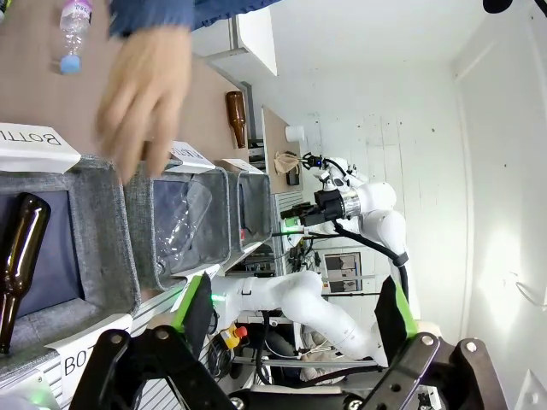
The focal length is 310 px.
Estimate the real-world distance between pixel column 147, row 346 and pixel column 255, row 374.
1.193 m
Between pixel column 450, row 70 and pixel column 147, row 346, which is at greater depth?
pixel column 450, row 70
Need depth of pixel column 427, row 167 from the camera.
3.133 m
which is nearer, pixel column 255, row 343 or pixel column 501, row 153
pixel column 255, row 343
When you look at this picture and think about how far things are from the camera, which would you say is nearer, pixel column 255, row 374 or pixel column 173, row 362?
pixel column 173, row 362
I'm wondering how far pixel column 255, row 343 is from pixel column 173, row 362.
1.214 m
